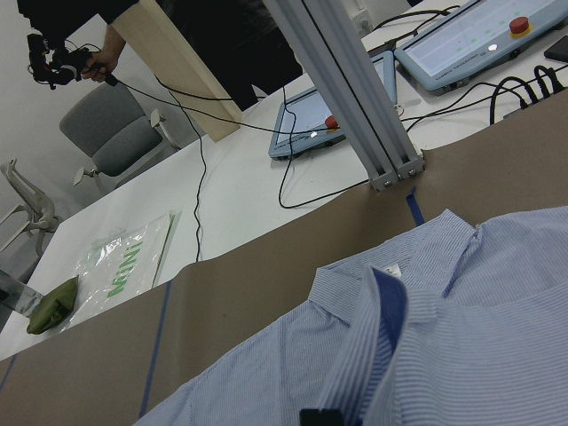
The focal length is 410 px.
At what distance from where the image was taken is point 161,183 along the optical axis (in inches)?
47.92

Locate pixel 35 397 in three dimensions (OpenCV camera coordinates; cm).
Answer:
(-41.0, 30.4, 66.9)

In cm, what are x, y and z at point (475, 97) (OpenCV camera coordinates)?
(32.8, -19.8, 70.8)

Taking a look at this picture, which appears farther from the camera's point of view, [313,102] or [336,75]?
[313,102]

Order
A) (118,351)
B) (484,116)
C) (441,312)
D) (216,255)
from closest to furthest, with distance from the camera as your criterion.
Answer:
(441,312) < (118,351) < (484,116) < (216,255)

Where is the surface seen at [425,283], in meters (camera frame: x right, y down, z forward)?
(0.140, 0.072, 0.410)

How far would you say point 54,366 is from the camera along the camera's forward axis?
2.286ft

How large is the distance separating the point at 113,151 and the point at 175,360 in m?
2.017

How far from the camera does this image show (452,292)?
1.288 feet

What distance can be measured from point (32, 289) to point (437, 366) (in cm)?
114.0

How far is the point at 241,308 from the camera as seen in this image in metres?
0.538

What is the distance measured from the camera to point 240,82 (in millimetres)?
1469

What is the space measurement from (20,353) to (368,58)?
829mm

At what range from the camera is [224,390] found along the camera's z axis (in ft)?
1.520

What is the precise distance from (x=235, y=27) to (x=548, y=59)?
0.962 m

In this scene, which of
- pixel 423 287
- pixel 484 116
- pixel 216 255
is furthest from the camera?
pixel 216 255

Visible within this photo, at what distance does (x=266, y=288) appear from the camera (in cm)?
53.6

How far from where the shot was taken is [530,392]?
29.9 cm

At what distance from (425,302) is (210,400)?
263 mm

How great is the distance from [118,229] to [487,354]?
1.062 meters

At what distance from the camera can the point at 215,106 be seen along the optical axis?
1120 mm

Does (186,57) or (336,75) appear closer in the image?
(336,75)

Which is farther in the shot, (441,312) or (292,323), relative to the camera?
(292,323)
